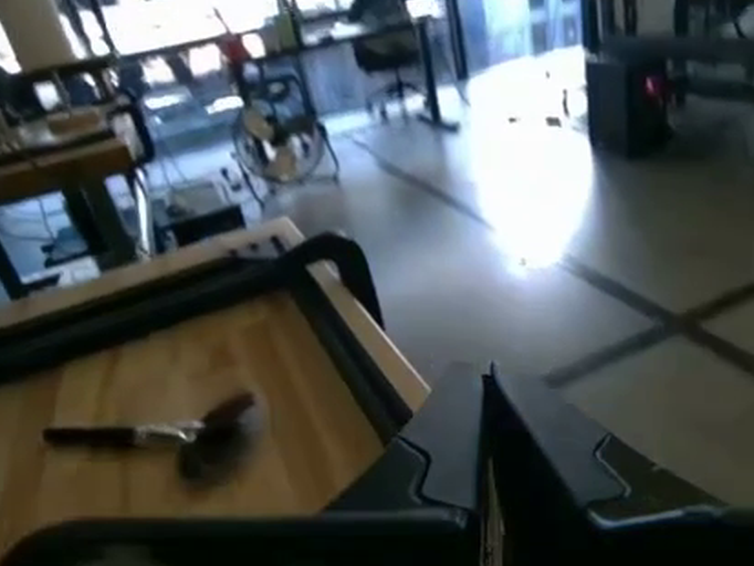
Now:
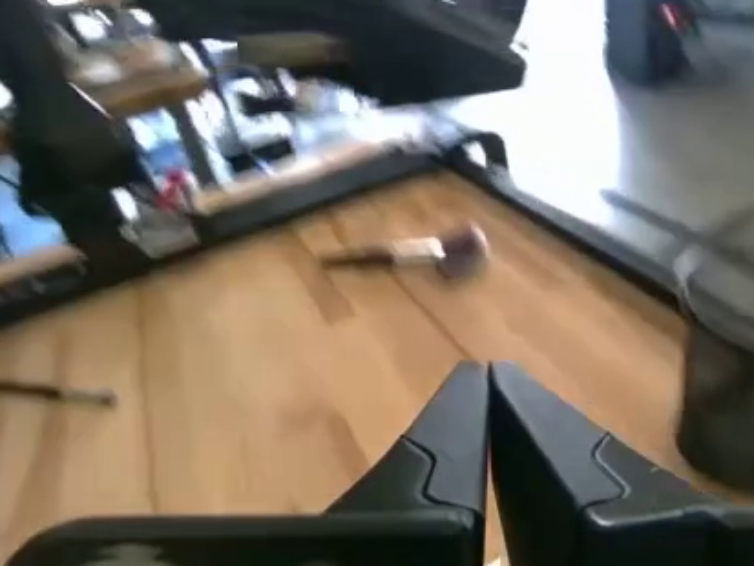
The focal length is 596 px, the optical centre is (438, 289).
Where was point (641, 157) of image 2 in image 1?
[621, 230]
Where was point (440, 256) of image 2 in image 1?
[189, 441]
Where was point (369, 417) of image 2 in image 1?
out of view
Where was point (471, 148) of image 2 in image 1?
[315, 263]
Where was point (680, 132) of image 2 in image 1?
[662, 205]
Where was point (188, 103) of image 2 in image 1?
[107, 181]
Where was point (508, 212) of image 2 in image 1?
[323, 365]
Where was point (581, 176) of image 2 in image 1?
[557, 251]
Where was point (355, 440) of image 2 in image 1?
out of view
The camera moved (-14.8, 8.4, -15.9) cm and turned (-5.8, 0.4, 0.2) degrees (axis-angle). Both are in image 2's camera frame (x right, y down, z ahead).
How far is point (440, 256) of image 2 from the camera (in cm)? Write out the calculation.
In image 1: (189, 441)
Lens distortion: small
Without the rotation = (189, 441) rotated by (5.8, -0.4, -0.2) degrees = (190, 379)
Parallax in x = 190 - 440 = -250 px
Pixels from centre = 190 - 438 = -248 px
Depth = (focal length × move right - pixels from centre × move ahead) / parallax = (596 × (-14.8) - (-248) × (-15.9)) / (-250) = (-8820.8 - 3943.2) / (-250) = -12764 / (-250) = 51.1 cm
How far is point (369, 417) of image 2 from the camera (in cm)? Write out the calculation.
In image 1: out of view, so can't triangulate
Estimated depth ≈ 37.7 cm
